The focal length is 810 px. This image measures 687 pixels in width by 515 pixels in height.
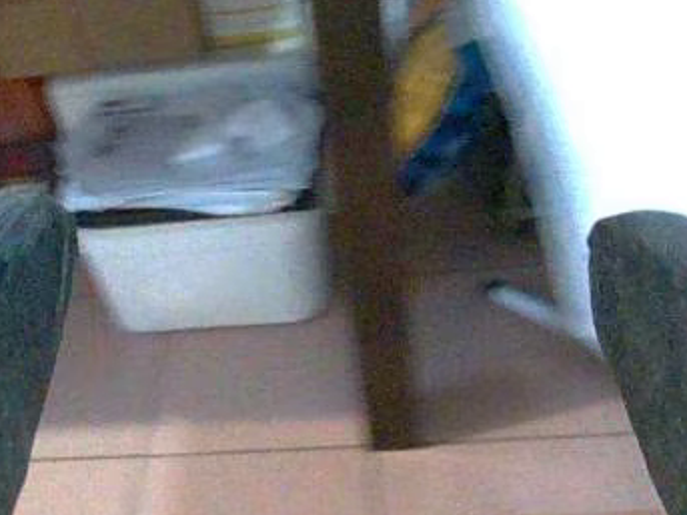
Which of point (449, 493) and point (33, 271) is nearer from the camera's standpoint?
point (33, 271)

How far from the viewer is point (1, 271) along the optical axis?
0.251 feet

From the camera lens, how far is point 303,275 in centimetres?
103.9

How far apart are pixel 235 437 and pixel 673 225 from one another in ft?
3.045

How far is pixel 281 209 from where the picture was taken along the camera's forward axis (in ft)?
3.084

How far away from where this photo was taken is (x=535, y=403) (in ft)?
3.197

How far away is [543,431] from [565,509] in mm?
95

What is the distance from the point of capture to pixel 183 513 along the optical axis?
0.916 meters

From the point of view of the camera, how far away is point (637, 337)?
0.310ft

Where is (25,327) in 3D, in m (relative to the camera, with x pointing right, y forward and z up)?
(-0.033, 0.082, -0.007)

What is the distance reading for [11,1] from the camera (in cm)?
101.9

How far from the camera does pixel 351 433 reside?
3.178 ft

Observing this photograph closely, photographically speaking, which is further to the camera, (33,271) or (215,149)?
(215,149)

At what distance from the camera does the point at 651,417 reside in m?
0.093

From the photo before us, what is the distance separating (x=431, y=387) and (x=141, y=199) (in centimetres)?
41.2

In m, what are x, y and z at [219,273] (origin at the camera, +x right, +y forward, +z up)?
(-0.158, 1.022, -0.020)

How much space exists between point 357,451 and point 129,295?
0.357m

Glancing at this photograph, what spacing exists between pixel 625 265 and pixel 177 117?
0.974m

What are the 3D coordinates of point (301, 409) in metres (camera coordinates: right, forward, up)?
(-0.053, 1.001, -0.182)

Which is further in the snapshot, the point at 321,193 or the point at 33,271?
the point at 321,193

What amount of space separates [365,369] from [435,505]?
16.7cm
